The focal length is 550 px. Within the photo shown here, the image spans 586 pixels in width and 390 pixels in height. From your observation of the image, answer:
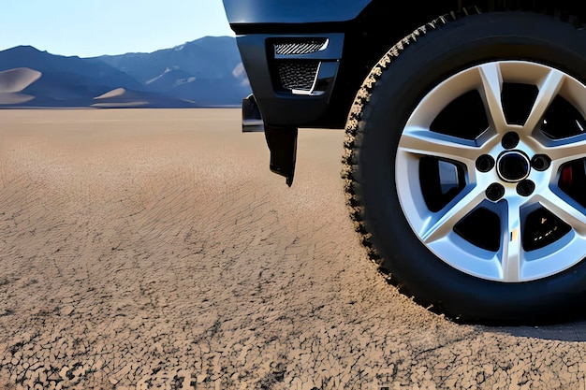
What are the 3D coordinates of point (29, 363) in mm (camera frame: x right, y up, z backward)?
(-848, -542, -1756)

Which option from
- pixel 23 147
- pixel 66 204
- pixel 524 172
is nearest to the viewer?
pixel 524 172

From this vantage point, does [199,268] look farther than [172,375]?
Yes

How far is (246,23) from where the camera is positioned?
6.96ft

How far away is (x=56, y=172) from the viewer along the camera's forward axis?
480 cm

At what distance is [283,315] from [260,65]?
98 centimetres

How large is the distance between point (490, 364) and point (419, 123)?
87 cm

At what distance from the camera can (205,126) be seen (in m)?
11.5

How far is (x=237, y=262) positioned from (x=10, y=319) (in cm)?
101

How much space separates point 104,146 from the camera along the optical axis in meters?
7.13

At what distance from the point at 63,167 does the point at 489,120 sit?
4.16m

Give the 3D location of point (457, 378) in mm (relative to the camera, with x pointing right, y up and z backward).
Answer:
(496, -554, -1648)

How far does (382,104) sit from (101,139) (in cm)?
690

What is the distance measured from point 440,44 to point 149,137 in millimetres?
7204

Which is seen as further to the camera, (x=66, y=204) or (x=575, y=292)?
(x=66, y=204)

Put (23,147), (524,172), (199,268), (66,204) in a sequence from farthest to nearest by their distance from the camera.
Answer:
(23,147) → (66,204) → (199,268) → (524,172)

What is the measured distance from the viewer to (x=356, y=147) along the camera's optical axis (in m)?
2.03

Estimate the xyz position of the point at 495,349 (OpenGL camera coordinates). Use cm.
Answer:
(66, -50, -178)

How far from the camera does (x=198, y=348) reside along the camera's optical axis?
72.0 inches

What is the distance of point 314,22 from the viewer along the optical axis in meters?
2.08

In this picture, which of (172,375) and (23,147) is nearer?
(172,375)

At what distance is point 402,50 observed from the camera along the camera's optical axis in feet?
6.55

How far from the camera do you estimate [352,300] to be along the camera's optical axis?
7.23 feet
